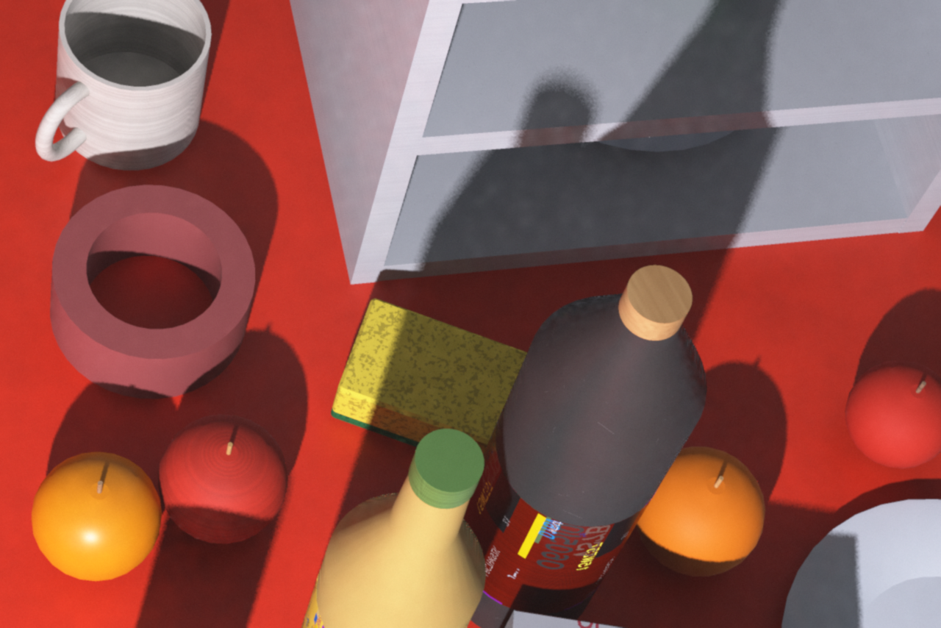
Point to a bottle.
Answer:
(584,445)

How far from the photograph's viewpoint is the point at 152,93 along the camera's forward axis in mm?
1291

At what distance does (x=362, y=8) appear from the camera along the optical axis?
1.247 m

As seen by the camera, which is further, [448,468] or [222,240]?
[222,240]

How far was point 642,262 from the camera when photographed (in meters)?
1.392

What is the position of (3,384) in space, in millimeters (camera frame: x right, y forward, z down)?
(-263, 1272, 40)

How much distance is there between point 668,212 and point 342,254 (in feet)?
0.669

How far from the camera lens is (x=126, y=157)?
1.344 metres

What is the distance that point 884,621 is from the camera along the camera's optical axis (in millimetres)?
1297

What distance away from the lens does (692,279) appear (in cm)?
139.3

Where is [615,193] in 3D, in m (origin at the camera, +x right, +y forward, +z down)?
(0.090, 1.393, -0.074)

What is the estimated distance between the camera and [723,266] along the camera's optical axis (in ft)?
4.600

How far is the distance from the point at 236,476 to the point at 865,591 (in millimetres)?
373

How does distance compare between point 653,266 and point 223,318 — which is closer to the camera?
point 653,266

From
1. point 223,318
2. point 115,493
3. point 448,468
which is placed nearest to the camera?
point 448,468

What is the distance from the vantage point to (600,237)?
1375 millimetres

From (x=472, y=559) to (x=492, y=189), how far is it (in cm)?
38.7

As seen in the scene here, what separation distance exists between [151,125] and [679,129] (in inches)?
12.13
